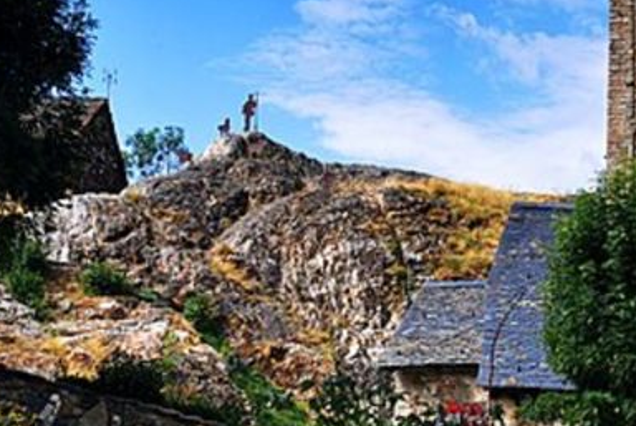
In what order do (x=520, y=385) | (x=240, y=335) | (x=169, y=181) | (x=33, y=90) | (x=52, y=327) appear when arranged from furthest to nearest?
1. (x=169, y=181)
2. (x=240, y=335)
3. (x=52, y=327)
4. (x=520, y=385)
5. (x=33, y=90)

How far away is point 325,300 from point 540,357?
40.1 feet

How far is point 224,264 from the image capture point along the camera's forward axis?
3473 centimetres

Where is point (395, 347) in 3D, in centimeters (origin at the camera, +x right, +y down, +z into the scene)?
(179, 312, 2614)

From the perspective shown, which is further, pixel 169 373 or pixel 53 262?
pixel 53 262

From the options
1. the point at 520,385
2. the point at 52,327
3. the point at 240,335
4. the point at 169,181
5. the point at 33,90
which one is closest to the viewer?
the point at 33,90

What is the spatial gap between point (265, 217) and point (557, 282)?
1816 cm

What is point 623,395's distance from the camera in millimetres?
18225

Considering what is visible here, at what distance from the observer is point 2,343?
24.4 metres

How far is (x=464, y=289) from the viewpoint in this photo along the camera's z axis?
28627mm

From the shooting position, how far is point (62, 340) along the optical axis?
25.6 metres

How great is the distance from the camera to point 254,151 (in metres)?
39.8

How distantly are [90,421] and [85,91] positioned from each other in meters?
5.23

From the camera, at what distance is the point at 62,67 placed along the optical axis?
1796 cm

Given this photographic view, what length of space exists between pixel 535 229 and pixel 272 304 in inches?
367

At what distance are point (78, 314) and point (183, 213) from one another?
9058mm

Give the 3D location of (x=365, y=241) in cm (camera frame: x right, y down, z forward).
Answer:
(152, 91, 3621)

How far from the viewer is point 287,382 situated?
30033 millimetres

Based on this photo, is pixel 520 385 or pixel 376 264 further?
pixel 376 264

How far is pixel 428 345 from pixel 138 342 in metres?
6.65

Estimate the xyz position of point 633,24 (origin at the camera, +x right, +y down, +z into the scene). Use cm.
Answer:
(887, -532, 3153)

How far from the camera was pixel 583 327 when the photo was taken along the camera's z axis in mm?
18703

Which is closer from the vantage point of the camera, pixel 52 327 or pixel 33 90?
pixel 33 90
